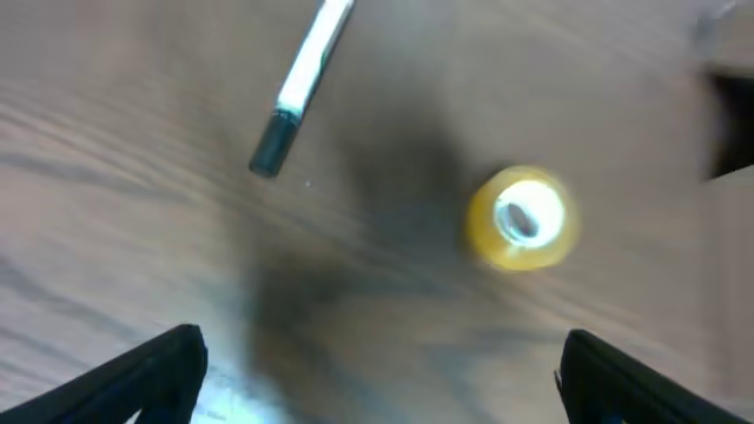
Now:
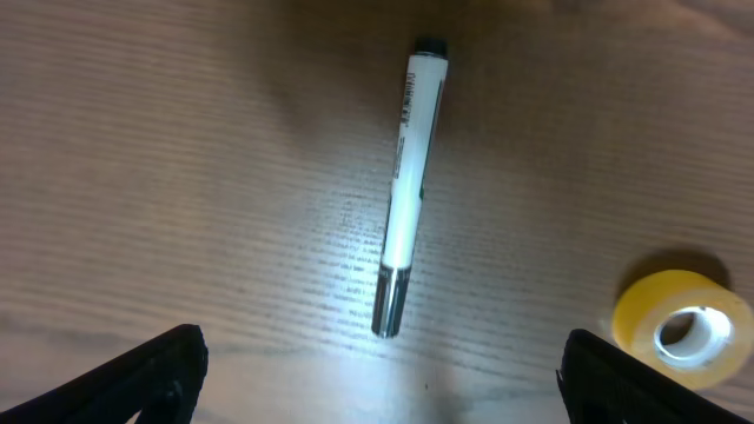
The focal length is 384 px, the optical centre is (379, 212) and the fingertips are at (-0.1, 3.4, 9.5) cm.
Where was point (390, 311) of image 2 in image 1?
[274, 152]
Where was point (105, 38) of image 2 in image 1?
out of view
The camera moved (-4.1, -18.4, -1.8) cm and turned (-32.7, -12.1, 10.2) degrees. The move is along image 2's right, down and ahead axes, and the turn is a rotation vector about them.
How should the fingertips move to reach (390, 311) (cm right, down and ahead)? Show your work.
In image 1: (274, 152)
Lens distortion: small
Corrected for the turn = (274, 152) rotated by (32.7, 12.1, -10.2) degrees = (308, -97)
Disparity in y = -97 - 311 = -408 px
Pixels from centre = -97 - 212 = -309 px
Depth = (focal length × move down - pixels from centre × move ahead) / disparity = (384 × (-18.4) - (-309) × (-1.8)) / (-408) = (-7065.6 - 556.2) / (-408) = -7621.8 / (-408) = 18.7 cm
Right of the camera = (x - centre x) × depth / focal length = (390 - 379) × 18.7 / 384 = 0.5 cm
Down from the camera = (y - centre y) × depth / focal length = (311 - 212) × 18.7 / 384 = 4.8 cm
From the fingertips = (right, down, depth) - fingertips = (0.5, 4.8, 18.7) - (-0.1, 3.4, 9.5) = (0.6, 1.4, 9.2) cm
If I closed now, would that point be between the fingertips? no
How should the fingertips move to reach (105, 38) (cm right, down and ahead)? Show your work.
In image 1: out of view, so can't triangulate
Depth ≈ 17.1 cm
Right of the camera ≈ -12.4 cm
Down from the camera ≈ -7.9 cm
From the fingertips = (right, down, depth) - fingertips = (-12.4, -7.9, 17.1) - (-0.1, 3.4, 9.5) = (-12.3, -11.3, 7.6) cm
If I closed now, would that point be between the fingertips? no
